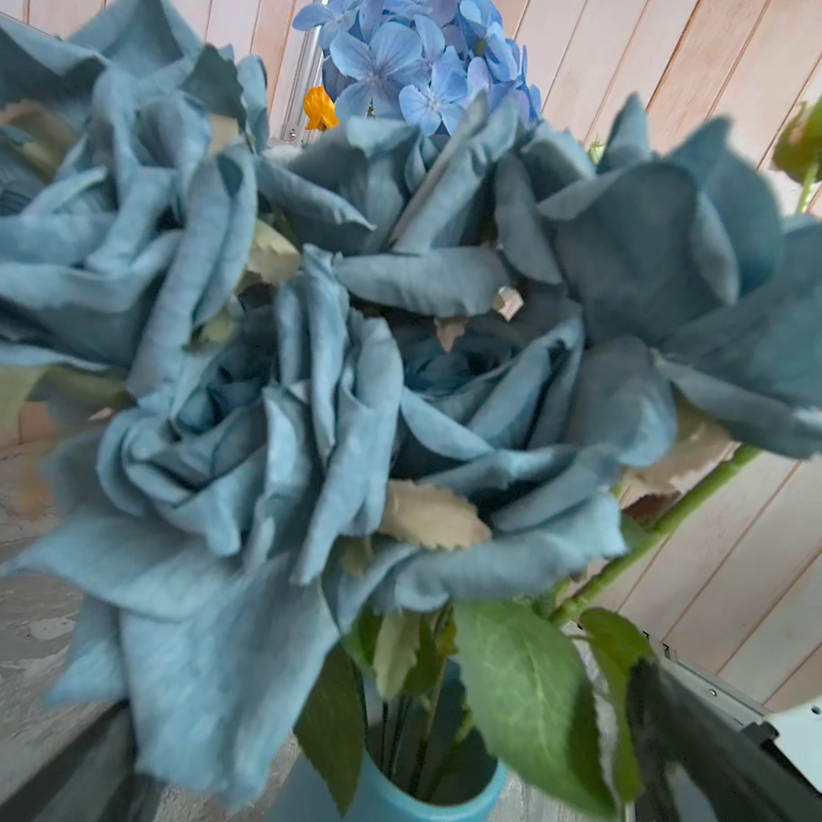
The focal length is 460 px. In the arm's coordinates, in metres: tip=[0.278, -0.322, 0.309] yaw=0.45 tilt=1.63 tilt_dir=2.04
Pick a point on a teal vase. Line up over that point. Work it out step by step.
Teal vase: at (383, 797)
Going straight down, the gripper lands at: (397, 691)
Offset right in the image ≈ 0.025 m, after correcting for the viewing angle (in raw pixels, the point is left of the landing spot)
Offset up in the image ≈ 0.034 m, after correcting for the viewing angle (in raw pixels, the point is below the landing spot)
Image right, in the arm's axes = (cos(yaw), sin(yaw)) = (cos(0.45), sin(0.45)) = (0.900, 0.435)
Image up, in the arm's axes = (-sin(yaw), cos(yaw)) = (-0.435, 0.900)
Move = offset right × image right + offset up × image up = 0.025 × (0.900, 0.435) + 0.034 × (-0.435, 0.900) = (0.008, 0.041) m
Target = tip + move = (0.278, -0.322) + (0.008, 0.041) = (0.286, -0.281) m
Distance to move = √(0.008² + 0.041²) = 0.042 m
Already lined up (within 0.02 m)? 0.042 ≥ 0.02, so no
